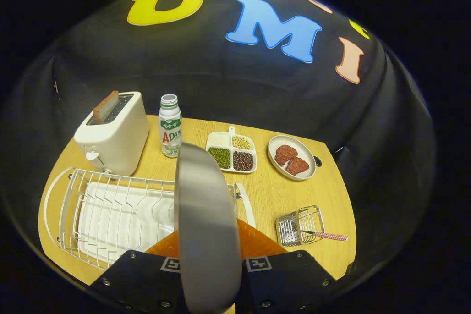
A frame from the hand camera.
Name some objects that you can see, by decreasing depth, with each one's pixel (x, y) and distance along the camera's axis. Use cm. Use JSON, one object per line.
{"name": "white bowl", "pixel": [303, 152], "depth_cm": 51.6}
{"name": "brown meat patty", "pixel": [284, 153], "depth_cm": 48.6}
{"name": "white divided tray", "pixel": [215, 139], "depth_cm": 47.7}
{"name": "brown meat patty", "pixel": [296, 165], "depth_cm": 45.7}
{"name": "white bottle", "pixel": [169, 116], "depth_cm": 29.8}
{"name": "white divided tray", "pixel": [114, 220], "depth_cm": 25.3}
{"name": "metal wire basket", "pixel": [298, 227], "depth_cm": 25.1}
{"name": "white toaster", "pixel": [115, 145], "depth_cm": 24.4}
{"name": "bread slice", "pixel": [101, 112], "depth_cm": 23.4}

